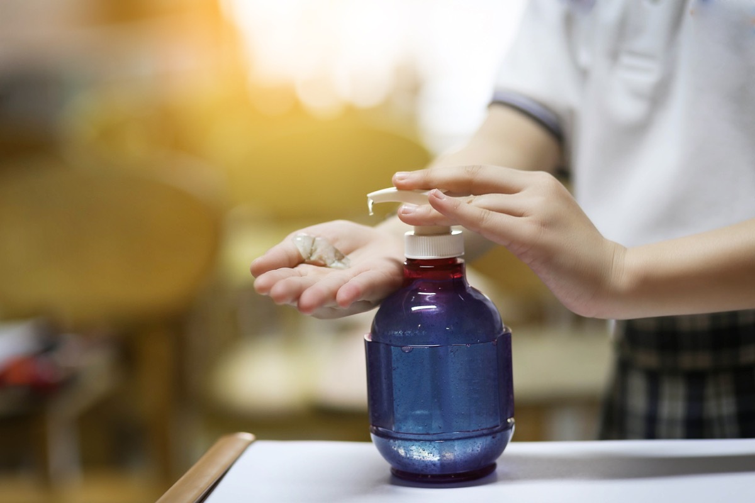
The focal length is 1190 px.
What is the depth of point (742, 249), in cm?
72.7
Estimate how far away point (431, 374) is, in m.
0.696
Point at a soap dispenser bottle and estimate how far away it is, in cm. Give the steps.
Location: (437, 364)
Endpoints: (421, 192), (448, 480)
Apparent size = √((448 − 421)² + (480 − 192)²) = 289 px
Physical size ≈ 17.2 cm
Depth = focal length × physical size ÷ apparent size = 1190 × 17.2 ÷ 289 = 70.8 cm
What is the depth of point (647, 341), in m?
0.960
